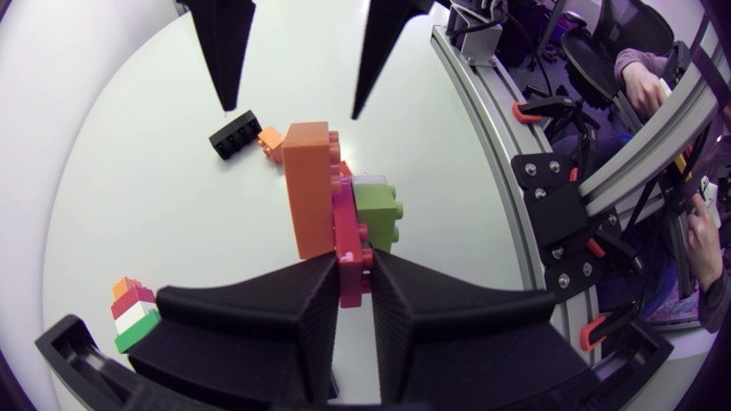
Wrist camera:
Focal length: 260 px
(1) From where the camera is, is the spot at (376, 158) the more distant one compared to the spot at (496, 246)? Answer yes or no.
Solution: yes
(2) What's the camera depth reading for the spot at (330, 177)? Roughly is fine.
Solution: 5 in
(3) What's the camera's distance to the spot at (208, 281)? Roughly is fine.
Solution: 9 in
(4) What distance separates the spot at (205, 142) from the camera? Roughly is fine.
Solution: 12 in
